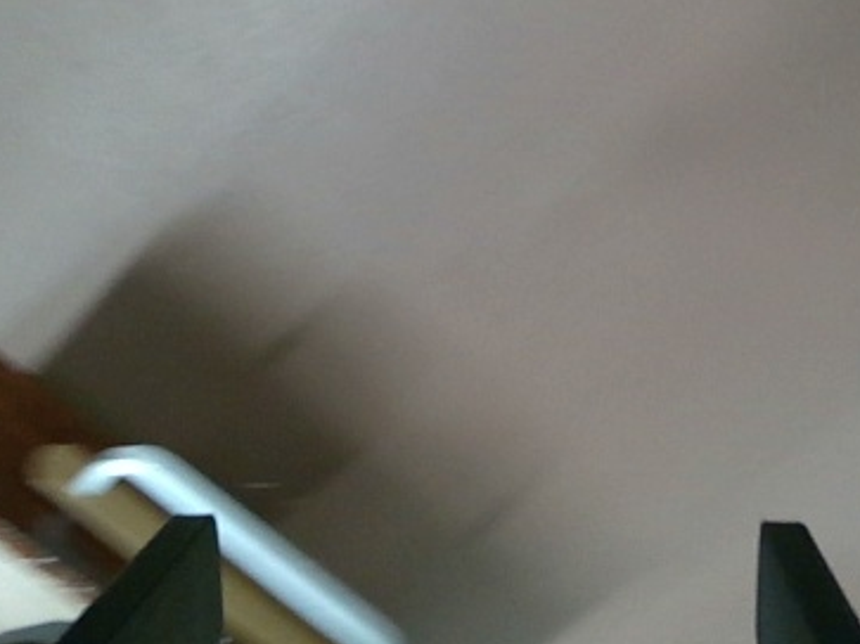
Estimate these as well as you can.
The handle located at (245, 555) would linger in the frame longest under a pan in which direction, right or left?
A: left
B: right
A: left
If the photo were flipped horizontally, which side would the handle located at (245, 555) be on, left or right?
A: right
B: left
A: right
